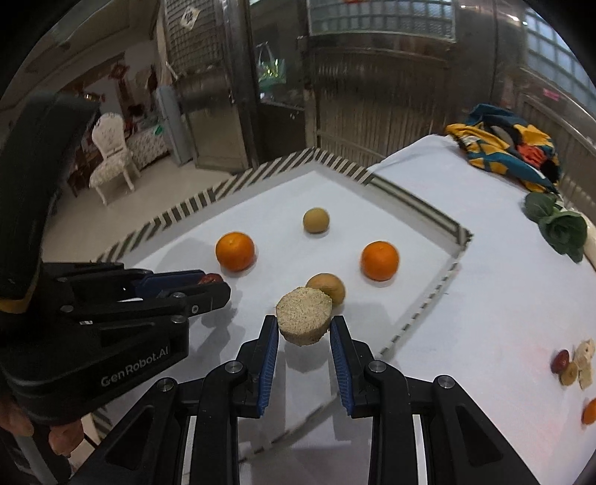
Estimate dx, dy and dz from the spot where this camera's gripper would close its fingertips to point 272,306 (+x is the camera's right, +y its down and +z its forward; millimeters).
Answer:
(-22, -5, 45)

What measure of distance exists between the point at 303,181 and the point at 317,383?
0.238 metres

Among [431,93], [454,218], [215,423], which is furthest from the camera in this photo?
[431,93]

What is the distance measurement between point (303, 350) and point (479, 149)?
19.34 inches

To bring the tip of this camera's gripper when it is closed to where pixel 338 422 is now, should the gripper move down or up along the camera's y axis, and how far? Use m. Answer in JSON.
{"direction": "down", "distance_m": 0.062}

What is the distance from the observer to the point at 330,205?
25.0 cm

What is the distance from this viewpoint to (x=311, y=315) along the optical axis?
116mm

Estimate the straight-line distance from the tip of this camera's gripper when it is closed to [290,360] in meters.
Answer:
0.034

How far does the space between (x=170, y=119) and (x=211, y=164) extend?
747mm

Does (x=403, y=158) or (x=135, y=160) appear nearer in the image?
(x=403, y=158)

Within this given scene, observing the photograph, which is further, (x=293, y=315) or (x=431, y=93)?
(x=431, y=93)

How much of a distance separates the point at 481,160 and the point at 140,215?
2302 mm

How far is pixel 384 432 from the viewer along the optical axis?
4.7 centimetres

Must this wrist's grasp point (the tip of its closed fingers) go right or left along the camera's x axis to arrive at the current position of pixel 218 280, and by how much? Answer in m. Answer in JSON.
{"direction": "left", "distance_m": 0.059}

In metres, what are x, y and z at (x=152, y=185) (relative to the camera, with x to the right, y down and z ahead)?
(-1.637, -0.886, 2.063)

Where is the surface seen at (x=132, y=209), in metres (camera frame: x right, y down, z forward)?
(-1.655, -0.548, 1.797)

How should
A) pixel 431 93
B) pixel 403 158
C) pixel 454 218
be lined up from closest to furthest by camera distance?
pixel 454 218 < pixel 403 158 < pixel 431 93

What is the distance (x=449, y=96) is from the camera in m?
0.425

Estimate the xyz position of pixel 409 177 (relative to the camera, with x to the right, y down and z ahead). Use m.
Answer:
(0.160, -0.128, 0.293)

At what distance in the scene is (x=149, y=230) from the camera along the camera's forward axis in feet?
0.665

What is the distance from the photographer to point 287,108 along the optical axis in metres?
1.227

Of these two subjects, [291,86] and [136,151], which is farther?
[136,151]

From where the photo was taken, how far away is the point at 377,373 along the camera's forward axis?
72 millimetres

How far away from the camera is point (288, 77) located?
1.122 metres

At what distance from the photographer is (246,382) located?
74 millimetres

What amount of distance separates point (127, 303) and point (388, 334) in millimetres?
161

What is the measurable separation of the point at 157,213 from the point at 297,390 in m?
2.053
